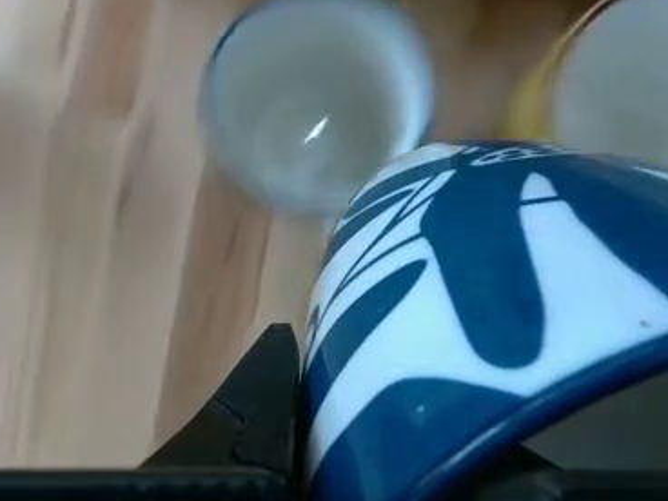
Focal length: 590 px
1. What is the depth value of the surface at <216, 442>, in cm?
6.3cm.
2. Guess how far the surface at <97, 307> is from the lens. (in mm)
319mm.
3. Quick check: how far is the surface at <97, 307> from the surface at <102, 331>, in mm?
14mm.
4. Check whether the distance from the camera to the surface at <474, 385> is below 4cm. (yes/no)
No.
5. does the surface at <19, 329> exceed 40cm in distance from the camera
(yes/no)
No.
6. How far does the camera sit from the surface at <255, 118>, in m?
0.233m.
